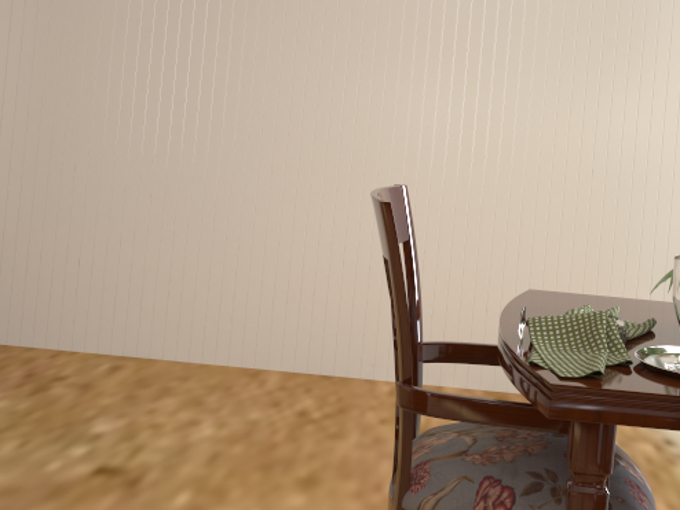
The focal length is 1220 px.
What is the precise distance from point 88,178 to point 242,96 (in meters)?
0.68

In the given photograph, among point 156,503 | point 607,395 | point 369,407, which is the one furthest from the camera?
point 369,407

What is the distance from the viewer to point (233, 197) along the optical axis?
4739mm

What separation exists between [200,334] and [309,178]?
0.73m

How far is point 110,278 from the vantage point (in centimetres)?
483

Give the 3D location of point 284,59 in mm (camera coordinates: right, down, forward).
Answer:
(-217, -747, 4650)

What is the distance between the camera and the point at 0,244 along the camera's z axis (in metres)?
4.87

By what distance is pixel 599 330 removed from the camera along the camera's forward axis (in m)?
1.68

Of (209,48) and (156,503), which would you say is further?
(209,48)

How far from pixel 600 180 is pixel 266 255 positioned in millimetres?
1309

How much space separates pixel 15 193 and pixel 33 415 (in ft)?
3.81

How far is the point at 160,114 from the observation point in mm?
4735

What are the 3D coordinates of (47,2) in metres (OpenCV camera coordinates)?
(-1.14, -0.98, 4.73)

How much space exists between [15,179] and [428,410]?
3.45 metres

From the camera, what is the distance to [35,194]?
4.83 metres

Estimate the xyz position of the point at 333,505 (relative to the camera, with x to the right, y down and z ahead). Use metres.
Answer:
(-0.01, 0.65, 3.36)

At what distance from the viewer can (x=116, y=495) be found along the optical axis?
3.33 meters

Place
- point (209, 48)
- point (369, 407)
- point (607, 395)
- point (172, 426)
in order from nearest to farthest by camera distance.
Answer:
point (607, 395), point (172, 426), point (369, 407), point (209, 48)

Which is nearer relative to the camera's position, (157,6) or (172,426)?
(172,426)

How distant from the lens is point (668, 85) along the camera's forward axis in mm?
4489

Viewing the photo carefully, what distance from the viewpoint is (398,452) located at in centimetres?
179

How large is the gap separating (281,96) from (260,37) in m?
0.24

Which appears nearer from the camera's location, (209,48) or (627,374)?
(627,374)
